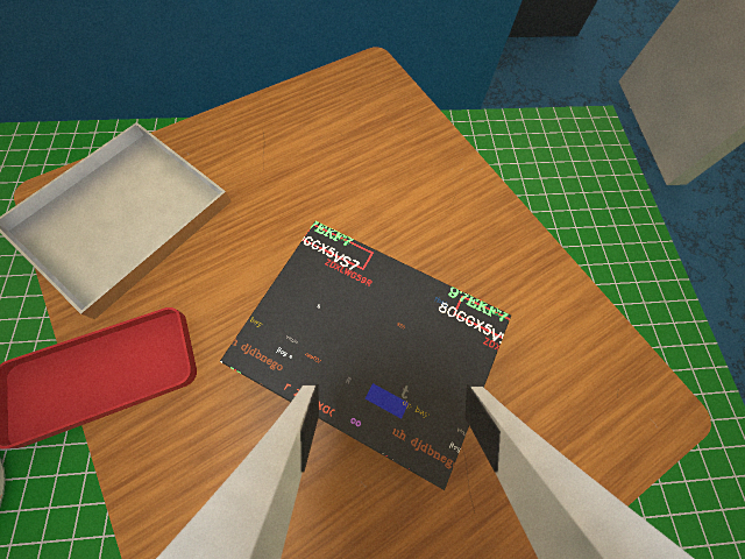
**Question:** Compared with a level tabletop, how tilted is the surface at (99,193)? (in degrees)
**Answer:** 0

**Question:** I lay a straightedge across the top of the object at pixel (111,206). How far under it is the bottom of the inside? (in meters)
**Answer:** 0.011

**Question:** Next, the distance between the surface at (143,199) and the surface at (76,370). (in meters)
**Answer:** 0.132

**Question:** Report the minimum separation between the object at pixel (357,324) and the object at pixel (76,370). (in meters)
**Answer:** 0.031

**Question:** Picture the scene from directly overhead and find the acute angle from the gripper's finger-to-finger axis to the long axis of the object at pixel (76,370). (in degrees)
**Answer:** 22

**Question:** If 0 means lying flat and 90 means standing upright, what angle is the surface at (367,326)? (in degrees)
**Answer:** 0

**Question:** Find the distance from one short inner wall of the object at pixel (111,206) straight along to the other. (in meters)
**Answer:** 0.122

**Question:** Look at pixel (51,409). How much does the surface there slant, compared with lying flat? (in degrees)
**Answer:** 0

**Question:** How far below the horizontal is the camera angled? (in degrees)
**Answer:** 68

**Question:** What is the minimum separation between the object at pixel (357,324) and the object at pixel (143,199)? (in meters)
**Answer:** 0.086

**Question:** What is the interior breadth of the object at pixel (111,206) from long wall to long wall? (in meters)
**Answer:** 0.103

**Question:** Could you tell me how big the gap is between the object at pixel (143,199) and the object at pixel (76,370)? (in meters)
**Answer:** 0.013

